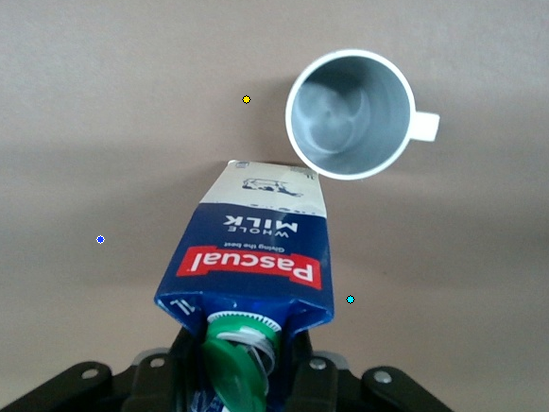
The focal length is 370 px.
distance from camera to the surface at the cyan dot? Close to 37.6 centimeters.
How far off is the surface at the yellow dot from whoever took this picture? Its depth is about 32.5 centimeters.
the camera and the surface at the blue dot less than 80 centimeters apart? yes
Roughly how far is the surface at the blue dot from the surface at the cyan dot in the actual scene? About 26.0 centimeters.
